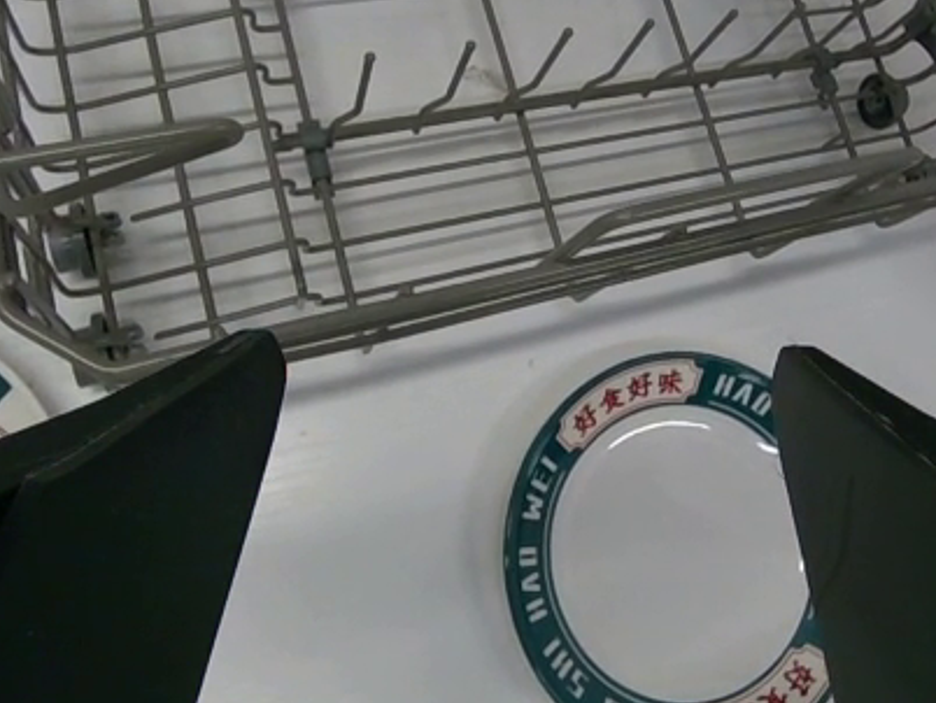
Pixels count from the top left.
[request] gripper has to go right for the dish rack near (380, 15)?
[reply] No
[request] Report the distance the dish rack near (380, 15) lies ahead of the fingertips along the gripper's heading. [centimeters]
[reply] 33cm more.
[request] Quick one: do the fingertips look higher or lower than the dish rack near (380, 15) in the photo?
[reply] In the photo, the fingertips appear lower than the dish rack near (380, 15).
